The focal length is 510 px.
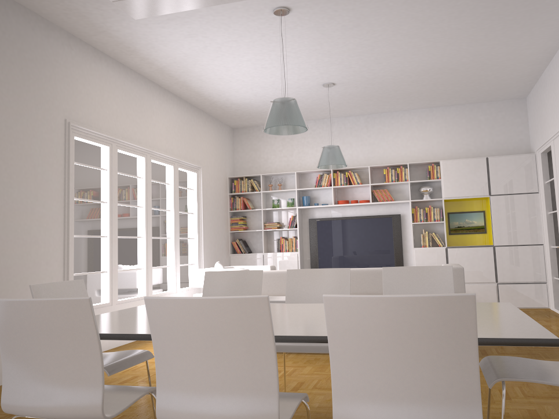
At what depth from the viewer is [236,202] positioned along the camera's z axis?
31.9ft

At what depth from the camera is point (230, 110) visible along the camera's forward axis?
8882mm

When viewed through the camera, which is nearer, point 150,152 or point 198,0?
point 198,0

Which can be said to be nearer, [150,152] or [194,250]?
[150,152]

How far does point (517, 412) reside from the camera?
3.27 meters

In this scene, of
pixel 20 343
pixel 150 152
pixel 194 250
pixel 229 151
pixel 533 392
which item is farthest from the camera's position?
pixel 229 151

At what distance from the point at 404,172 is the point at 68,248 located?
5.73m

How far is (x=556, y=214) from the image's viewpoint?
312 inches

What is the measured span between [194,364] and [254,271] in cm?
207

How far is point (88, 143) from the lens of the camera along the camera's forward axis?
5.85m

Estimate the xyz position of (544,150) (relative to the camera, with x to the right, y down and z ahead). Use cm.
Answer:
(398, -88, 767)

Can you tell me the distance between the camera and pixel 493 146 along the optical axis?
8817 millimetres

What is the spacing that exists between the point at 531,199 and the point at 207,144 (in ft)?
17.9

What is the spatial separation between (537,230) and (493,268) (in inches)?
36.2

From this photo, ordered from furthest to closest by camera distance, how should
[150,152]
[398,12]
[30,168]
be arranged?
[150,152] → [398,12] → [30,168]

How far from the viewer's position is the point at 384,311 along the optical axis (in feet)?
5.29

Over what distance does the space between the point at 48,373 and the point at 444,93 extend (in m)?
7.64

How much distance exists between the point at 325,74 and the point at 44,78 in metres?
3.68

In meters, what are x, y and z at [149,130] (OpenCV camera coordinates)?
(-1.79, -1.09, 7.07)

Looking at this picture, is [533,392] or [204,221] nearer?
[533,392]

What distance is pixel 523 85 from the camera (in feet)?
26.3

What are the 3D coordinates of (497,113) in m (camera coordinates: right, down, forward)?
(3.78, -1.67, 8.83)

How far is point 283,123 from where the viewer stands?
192 inches
